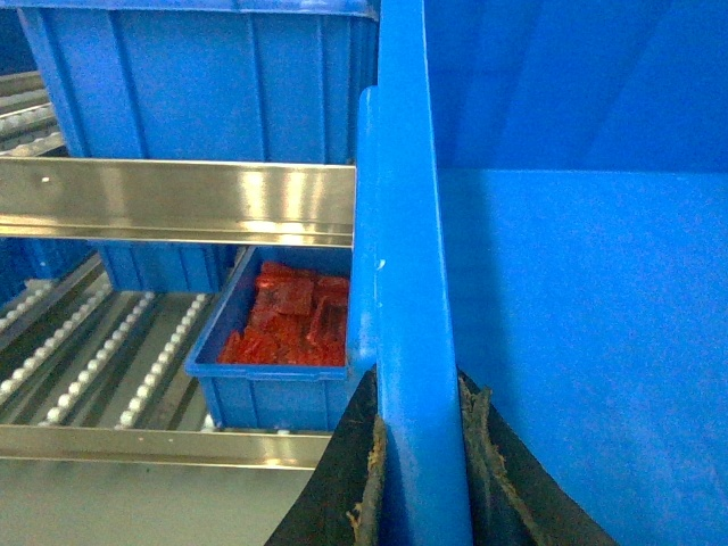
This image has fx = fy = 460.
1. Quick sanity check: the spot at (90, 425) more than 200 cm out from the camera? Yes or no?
no
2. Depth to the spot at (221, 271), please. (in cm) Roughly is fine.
113
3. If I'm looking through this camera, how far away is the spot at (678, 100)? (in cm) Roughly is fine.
27
